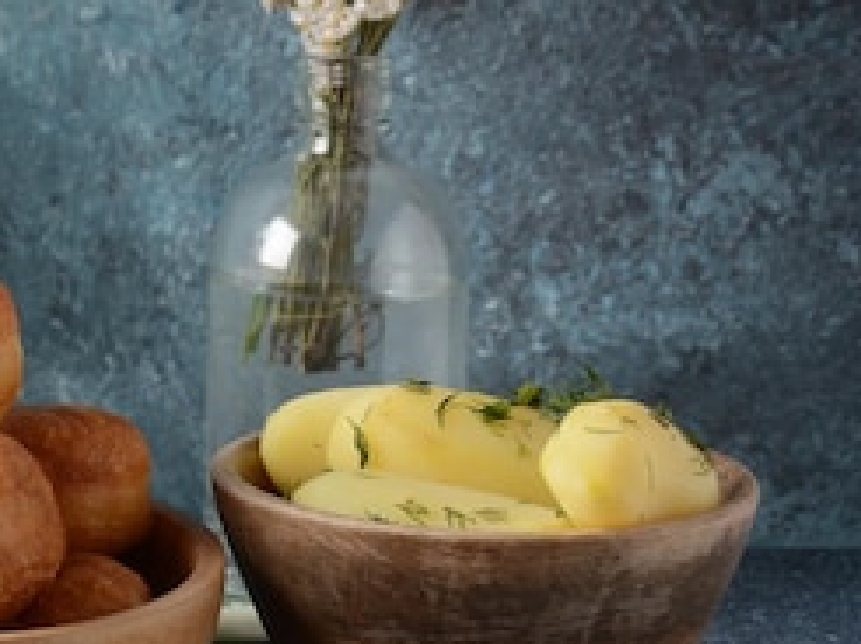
the glass vase depth: 1.4 meters
